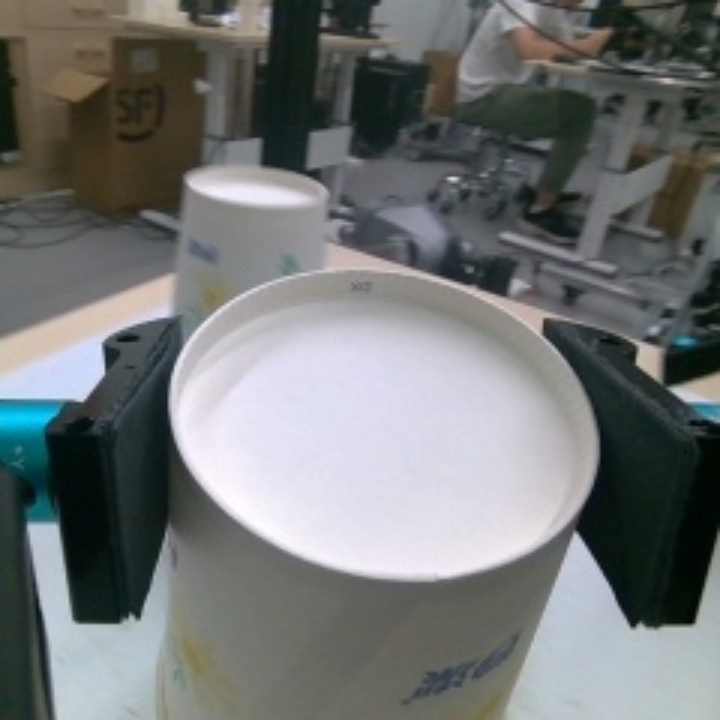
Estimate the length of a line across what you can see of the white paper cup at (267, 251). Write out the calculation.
Real size ≈ 5.3 cm
Opposite edges: (178, 245), (321, 256)
Size in pixels = √((321 − 178)² + (256 − 245)²) = 143 px
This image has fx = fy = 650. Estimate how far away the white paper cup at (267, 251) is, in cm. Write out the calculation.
Depth = focal length × real size ÷ size in pixels = 650 × 5.3 ÷ 143 = 24.1 cm
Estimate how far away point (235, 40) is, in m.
1.977
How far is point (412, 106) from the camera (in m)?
4.013
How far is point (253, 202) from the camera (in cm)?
22.4
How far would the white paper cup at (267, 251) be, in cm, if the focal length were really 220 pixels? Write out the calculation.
Depth = focal length × real size ÷ size in pixels = 220 × 5.3 ÷ 143 = 8.2 cm
